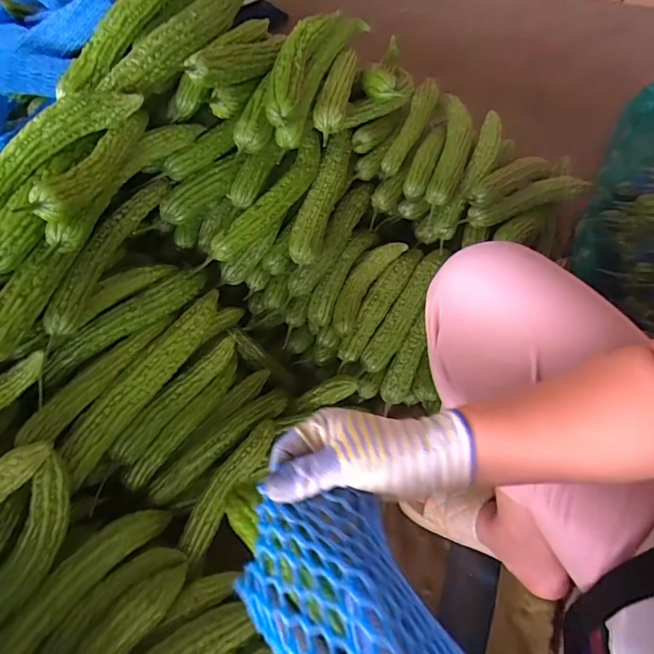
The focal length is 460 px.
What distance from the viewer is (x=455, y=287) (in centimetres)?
46.9

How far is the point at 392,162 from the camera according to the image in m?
0.786

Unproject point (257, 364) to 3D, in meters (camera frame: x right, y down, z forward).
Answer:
(-0.116, 0.063, 0.771)

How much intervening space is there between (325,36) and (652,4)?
139.3 centimetres

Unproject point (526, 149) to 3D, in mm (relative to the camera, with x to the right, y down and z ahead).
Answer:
(766, -684, 1791)

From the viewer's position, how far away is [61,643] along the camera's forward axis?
536mm

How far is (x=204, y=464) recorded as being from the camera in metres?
0.639

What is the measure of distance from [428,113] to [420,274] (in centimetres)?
29.1

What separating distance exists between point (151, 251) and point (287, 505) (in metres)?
0.560

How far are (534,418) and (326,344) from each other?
454mm

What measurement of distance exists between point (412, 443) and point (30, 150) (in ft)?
1.732

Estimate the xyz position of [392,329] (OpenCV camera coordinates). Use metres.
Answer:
(0.105, 0.003, 0.746)

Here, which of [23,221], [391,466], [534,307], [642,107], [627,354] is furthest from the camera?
[642,107]

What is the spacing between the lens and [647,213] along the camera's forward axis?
0.751 meters

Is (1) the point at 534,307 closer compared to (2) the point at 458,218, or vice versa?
(1) the point at 534,307

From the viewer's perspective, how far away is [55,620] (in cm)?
51.9

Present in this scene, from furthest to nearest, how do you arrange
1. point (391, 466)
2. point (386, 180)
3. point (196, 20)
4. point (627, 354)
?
point (386, 180)
point (196, 20)
point (627, 354)
point (391, 466)

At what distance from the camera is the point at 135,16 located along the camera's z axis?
0.612 meters

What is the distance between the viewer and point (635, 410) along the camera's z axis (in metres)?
0.326

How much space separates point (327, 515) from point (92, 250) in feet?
1.543

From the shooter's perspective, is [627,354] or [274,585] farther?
[627,354]

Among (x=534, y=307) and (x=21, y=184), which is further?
(x=21, y=184)

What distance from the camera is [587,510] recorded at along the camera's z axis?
16.82 inches
